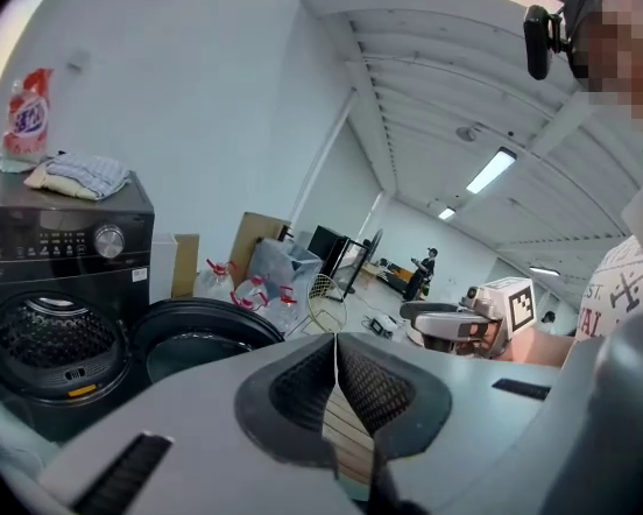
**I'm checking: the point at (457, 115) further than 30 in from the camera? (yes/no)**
Yes

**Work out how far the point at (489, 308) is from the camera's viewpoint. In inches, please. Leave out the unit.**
7.0

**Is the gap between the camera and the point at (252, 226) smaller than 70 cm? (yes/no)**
No

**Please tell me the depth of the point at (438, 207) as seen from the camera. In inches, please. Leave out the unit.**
159.8

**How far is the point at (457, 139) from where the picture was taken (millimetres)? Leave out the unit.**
1552

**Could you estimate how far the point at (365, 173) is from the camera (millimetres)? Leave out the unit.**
3211

